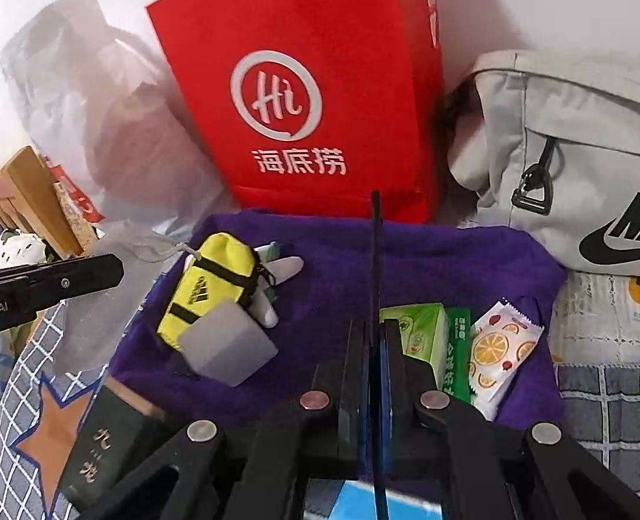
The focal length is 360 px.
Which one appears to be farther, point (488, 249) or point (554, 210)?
point (488, 249)

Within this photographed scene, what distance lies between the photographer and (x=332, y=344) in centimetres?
28.7

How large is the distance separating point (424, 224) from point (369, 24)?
0.560 ft

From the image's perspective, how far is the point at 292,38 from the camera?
0.224m

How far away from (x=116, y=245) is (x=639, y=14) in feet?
1.531

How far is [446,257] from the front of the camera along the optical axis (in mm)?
299

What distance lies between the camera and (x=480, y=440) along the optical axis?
2.43 inches

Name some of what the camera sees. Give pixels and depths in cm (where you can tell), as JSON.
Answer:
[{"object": "dark booklet", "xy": [105, 447], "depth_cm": 20.7}, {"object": "grey block", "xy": [226, 351], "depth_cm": 22.9}, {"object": "thin black strap", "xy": [375, 249]}, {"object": "pale grey bag", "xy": [629, 167], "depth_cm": 17.9}]

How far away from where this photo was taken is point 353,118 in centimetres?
26.0

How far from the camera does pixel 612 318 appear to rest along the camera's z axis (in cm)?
22.3

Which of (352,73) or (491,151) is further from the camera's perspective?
(491,151)

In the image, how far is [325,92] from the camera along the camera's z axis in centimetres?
25.1

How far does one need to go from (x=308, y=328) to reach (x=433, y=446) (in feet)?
0.780

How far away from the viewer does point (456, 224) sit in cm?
34.1

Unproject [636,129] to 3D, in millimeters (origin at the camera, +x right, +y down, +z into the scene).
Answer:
(221, -91, 167)

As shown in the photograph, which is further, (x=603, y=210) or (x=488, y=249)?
(x=488, y=249)

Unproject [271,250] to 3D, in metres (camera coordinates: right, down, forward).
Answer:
(-0.048, -0.009, 0.354)

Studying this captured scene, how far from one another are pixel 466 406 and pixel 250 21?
0.898 feet
